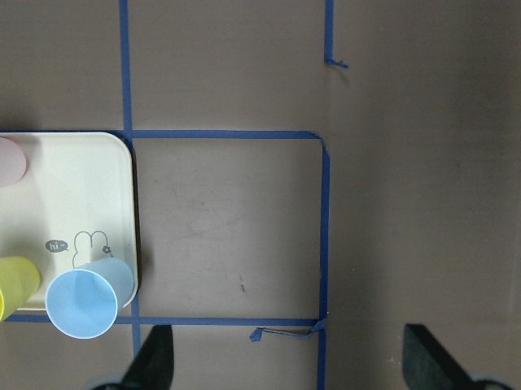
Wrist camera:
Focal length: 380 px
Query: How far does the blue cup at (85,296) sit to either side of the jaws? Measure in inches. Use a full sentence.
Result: The left-right offset of the blue cup at (85,296) with respect to the end effector is 8.9 inches left.
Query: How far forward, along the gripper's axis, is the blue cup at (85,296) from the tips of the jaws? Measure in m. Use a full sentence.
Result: The axial distance from the jaws to the blue cup at (85,296) is 0.283 metres.
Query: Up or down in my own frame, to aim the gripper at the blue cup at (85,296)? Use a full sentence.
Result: For pointing at the blue cup at (85,296), the required vertical shift in the gripper frame is down.
